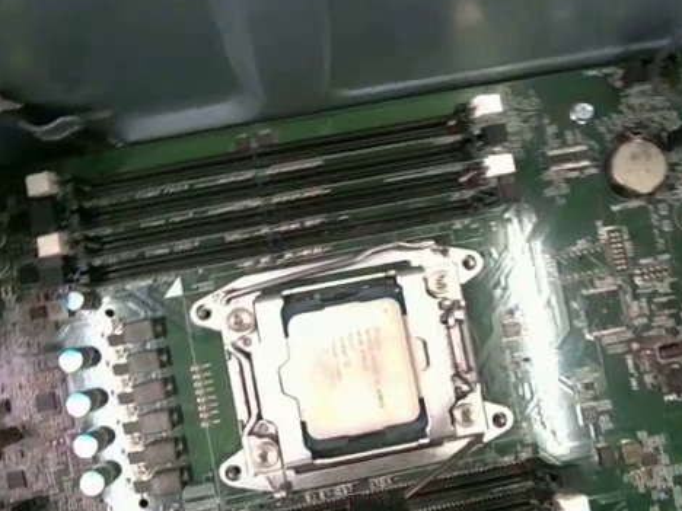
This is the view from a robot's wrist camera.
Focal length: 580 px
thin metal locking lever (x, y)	(x=445, y=462)
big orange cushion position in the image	Big orange cushion not found
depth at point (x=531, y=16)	17.3 centimeters
